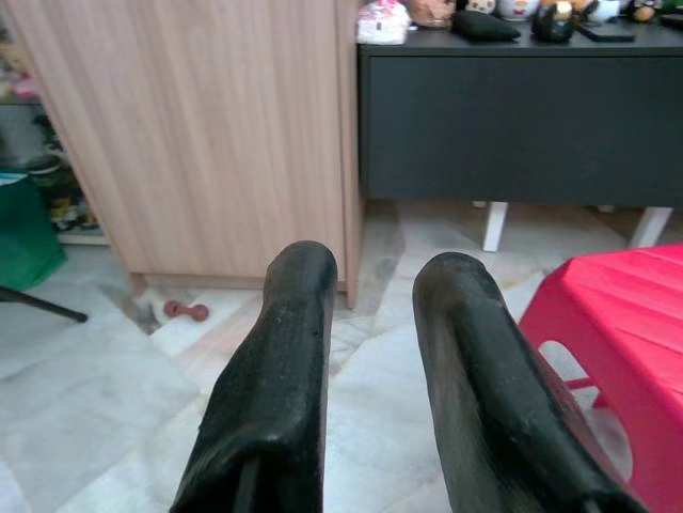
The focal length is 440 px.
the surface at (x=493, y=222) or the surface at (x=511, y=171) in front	the surface at (x=511, y=171)
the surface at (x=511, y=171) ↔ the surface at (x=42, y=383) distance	109.0 cm
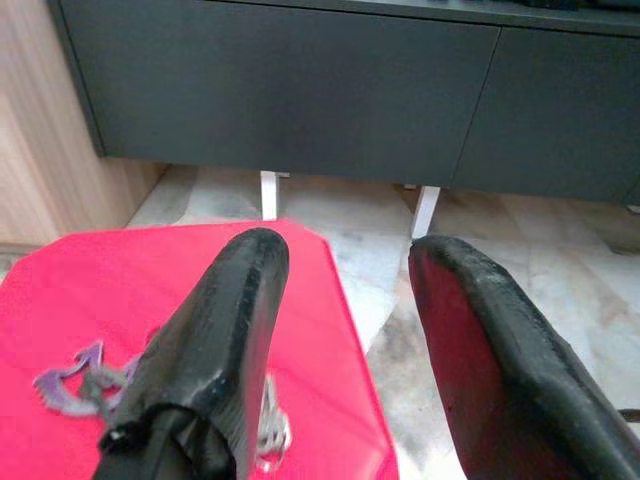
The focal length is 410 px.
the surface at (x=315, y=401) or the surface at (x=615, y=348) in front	the surface at (x=315, y=401)
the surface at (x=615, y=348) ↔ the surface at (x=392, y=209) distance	58.3 cm
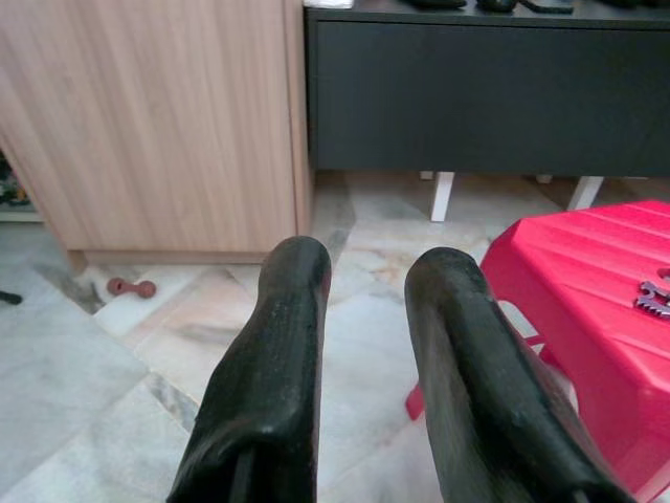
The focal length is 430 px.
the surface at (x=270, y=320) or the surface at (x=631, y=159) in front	the surface at (x=270, y=320)
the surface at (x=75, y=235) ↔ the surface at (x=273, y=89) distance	56.6 cm
